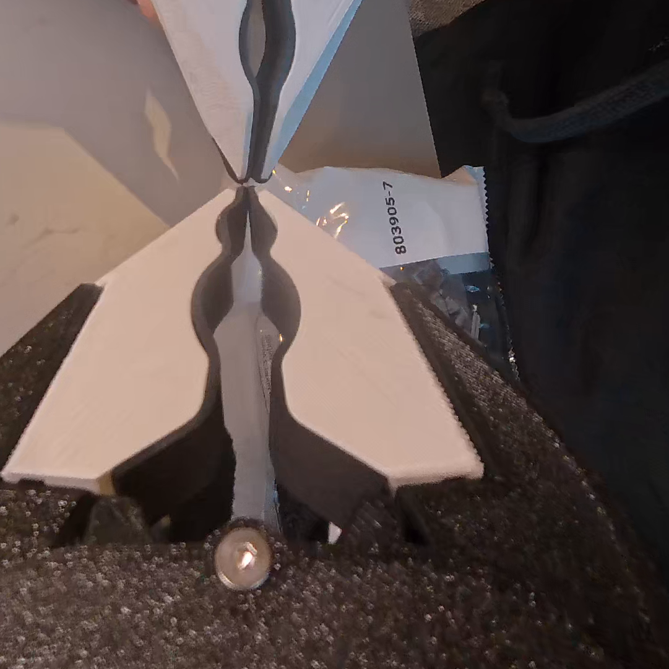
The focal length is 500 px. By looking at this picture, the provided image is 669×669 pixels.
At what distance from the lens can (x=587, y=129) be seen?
0.201 m

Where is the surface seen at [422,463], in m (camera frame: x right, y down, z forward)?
(0.011, 0.016, 0.073)

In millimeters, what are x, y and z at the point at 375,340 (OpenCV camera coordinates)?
(6, 0, 88)

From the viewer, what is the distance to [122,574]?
0.053m

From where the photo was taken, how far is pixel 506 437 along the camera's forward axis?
0.253 feet

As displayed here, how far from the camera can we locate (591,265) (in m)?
0.226

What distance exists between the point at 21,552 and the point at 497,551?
0.176 feet

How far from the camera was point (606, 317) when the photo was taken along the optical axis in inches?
8.97

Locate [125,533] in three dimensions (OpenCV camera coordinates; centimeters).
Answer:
(-2.4, 2.2, 5.9)

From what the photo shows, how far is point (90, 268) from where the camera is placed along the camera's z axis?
6.11 inches

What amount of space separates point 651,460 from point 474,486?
201 mm

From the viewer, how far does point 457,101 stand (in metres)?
0.251

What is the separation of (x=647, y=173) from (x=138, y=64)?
0.203 metres

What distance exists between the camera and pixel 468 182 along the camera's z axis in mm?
225

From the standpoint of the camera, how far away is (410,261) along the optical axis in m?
0.195
